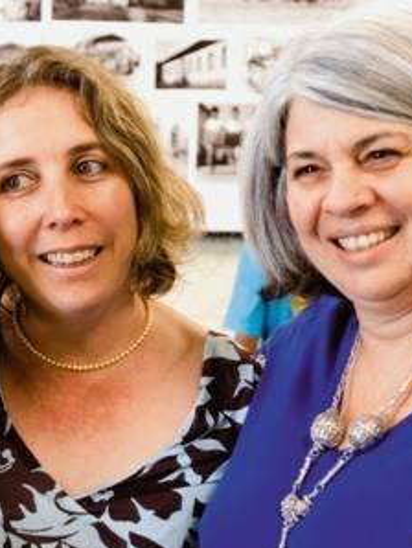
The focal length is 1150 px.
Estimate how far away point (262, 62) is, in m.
2.965
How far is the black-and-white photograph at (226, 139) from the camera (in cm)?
299.8
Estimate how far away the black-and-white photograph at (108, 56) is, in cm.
295.7
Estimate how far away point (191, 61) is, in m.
2.973
